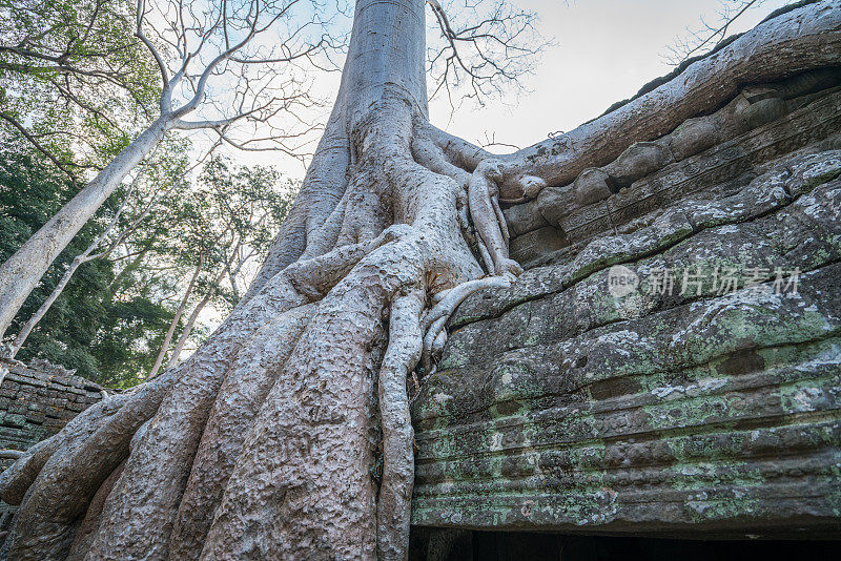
The camera is separated from the stone block at 637,163 by 2.7 metres.
The spot at 181,462 and the stone block at 637,163 sit about 2.7 metres from each other.
The spot at 181,462 lies at roughly 1.8 metres from the camera.
The image puts the spot at 225,456 at a depth of 1.7 metres.
The estimated depth of the spot at 468,225 from the camera is 2.9 metres.
Relative to the camera, the spot at 837,332 sits at a depth of 1.2 metres.
